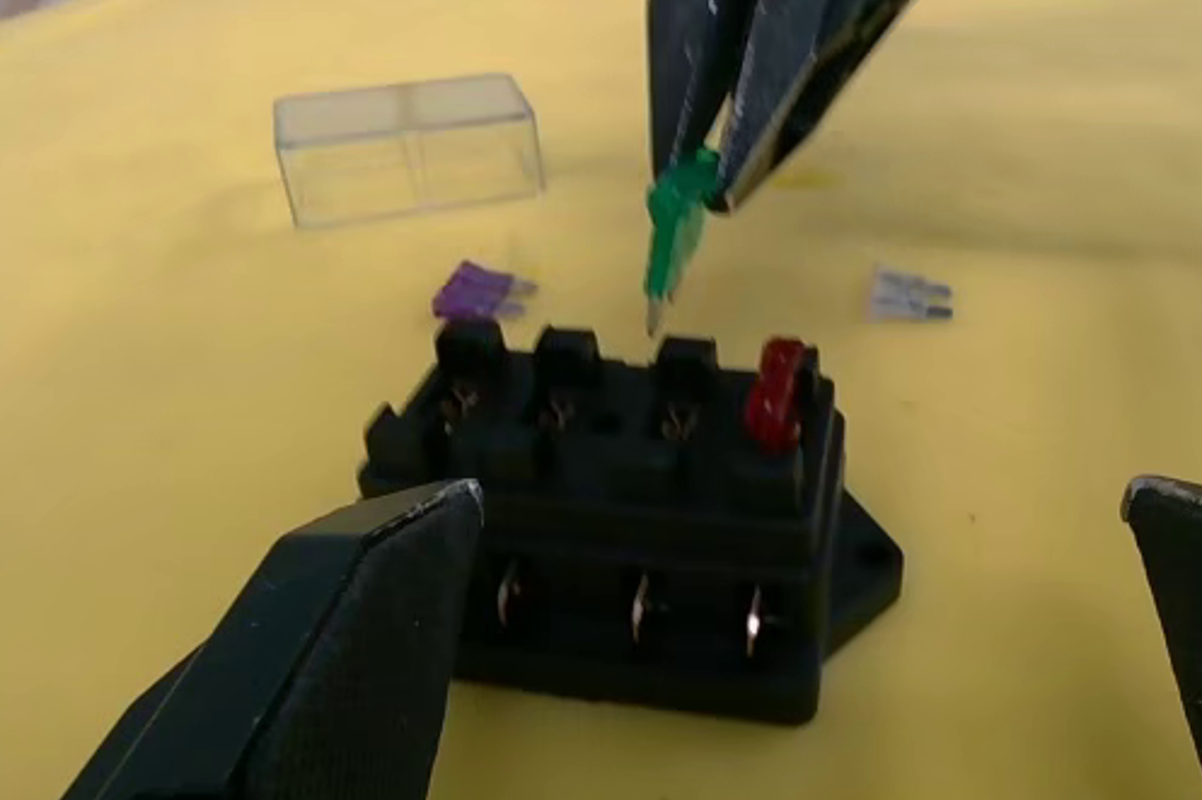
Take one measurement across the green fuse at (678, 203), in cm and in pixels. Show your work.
Actual size: about 2.0 cm
Endpoints: (645, 296), (699, 146)
Size in the image = sqrt((699 - 645)^2 + (296 - 146)^2) = 159 px
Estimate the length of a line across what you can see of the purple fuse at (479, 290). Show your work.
Actual size: about 2.2 cm
Endpoints: (435, 293), (534, 288)
Size in the image = sqrt((534 - 435)^2 + (293 - 288)^2) = 99 px
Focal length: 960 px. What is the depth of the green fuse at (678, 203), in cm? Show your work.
Distance from the camera = focal length * actual size / size in the image = 960 * 2.0 / 159 = 12.1 cm
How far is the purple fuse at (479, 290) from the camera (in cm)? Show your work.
Distance from the camera = focal length * actual size / size in the image = 960 * 2.2 / 99 = 21.3 cm
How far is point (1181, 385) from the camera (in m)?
0.178
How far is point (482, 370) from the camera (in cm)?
14.5
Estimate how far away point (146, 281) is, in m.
0.227
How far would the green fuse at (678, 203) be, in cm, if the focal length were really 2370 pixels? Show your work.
Distance from the camera = focal length * actual size / size in the image = 2370 * 2.0 / 159 = 29.8 cm
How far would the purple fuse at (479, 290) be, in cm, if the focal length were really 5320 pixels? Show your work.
Distance from the camera = focal length * actual size / size in the image = 5320 * 2.2 / 99 = 118.2 cm
